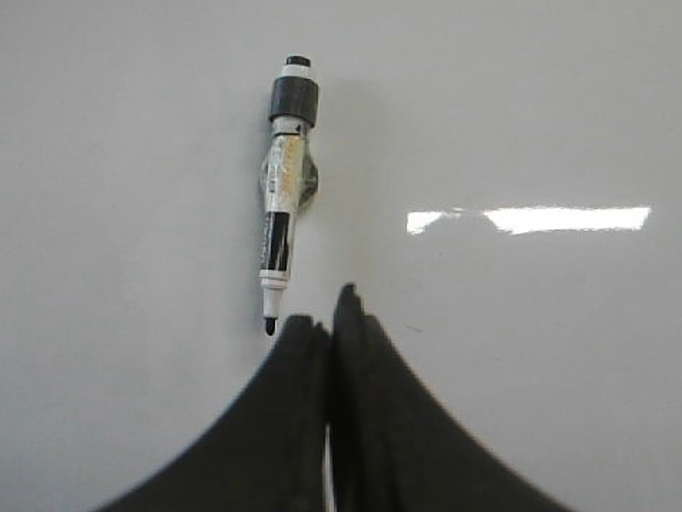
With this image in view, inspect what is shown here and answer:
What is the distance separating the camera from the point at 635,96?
357mm

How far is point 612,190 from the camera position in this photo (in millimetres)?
355

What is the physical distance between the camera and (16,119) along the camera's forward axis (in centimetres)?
37.2

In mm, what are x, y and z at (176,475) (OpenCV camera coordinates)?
(-17, 22, 73)

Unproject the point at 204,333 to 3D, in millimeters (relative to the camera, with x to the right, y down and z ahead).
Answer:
(-70, 39, 361)

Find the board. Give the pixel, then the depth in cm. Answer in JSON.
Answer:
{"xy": [562, 35], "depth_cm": 36.0}

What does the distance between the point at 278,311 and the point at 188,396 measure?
6.2 centimetres

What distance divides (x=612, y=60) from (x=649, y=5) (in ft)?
0.116

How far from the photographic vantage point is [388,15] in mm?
364

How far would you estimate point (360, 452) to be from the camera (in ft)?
0.289

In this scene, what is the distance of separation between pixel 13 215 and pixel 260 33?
0.161 m

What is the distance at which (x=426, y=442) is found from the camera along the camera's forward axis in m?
0.083

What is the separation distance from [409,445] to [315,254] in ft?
0.919

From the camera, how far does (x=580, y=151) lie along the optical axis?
357mm

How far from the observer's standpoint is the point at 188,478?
72 mm
